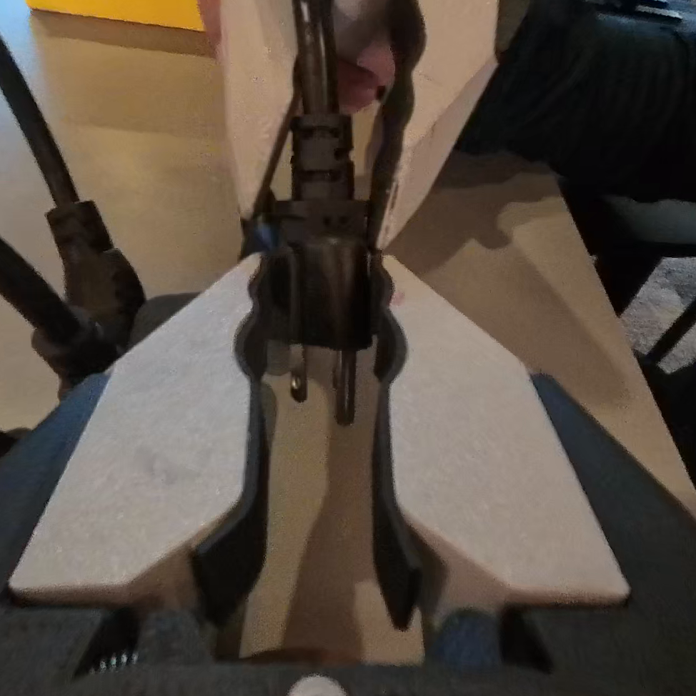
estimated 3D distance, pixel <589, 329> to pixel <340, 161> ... 0.20 meters.
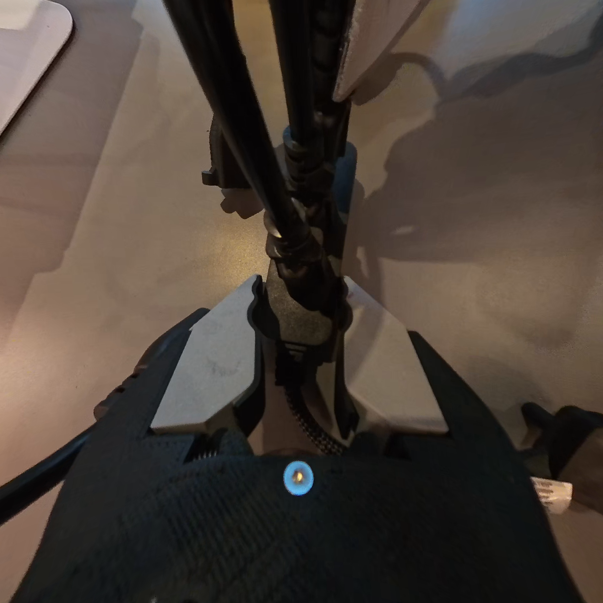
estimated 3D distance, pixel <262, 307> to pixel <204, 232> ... 0.08 meters.
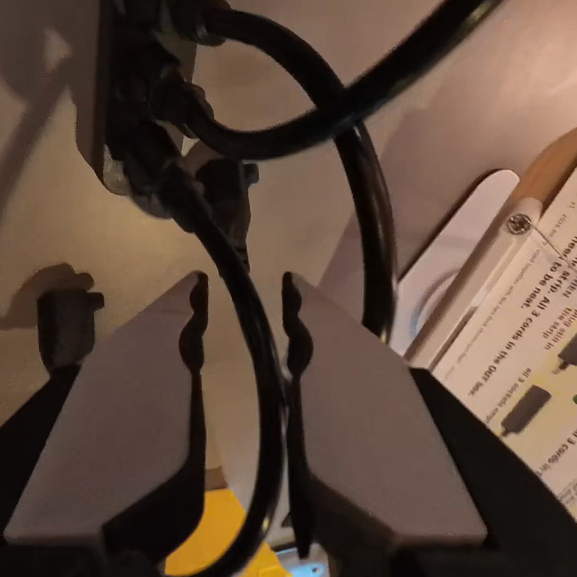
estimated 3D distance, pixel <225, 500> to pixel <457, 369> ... 0.25 meters.
